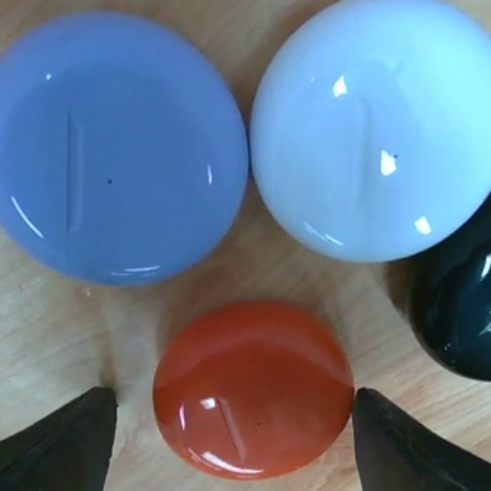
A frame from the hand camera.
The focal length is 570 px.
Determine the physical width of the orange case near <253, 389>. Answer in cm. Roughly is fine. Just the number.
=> 5
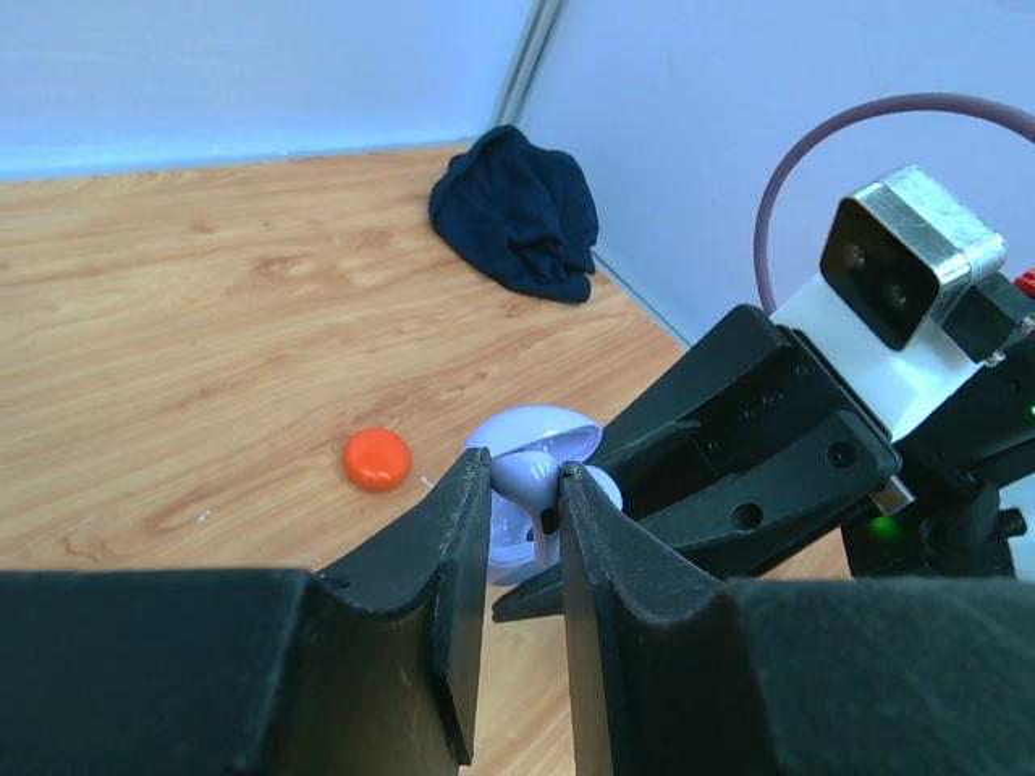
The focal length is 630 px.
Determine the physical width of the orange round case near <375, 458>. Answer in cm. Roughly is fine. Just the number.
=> 5
